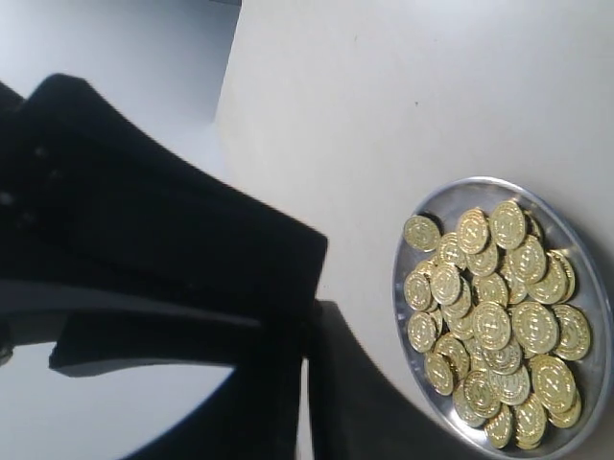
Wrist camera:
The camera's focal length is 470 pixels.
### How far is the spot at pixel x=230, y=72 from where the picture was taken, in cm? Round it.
96 centimetres

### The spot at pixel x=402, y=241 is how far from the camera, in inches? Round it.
17 inches

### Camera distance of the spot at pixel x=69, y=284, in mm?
89 millimetres

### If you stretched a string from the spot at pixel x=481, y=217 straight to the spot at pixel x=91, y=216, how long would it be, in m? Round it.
0.33 metres

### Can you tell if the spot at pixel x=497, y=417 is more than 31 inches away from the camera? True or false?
False

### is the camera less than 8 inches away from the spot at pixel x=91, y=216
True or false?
True

